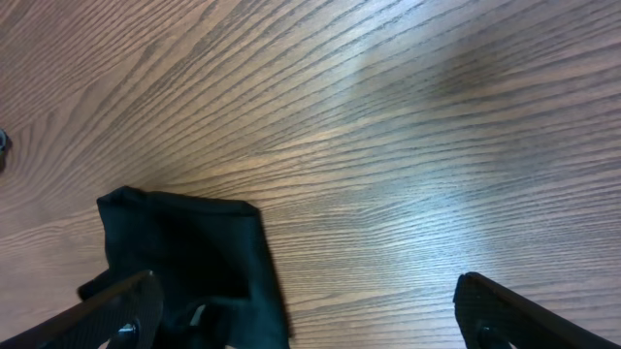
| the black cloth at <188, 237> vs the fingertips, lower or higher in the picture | higher |
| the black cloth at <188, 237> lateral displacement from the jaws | 13 centimeters to the left |
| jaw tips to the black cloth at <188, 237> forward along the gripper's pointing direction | 21 centimeters |
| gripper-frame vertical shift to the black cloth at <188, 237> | 13 centimeters down |
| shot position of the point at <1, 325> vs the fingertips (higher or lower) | lower |
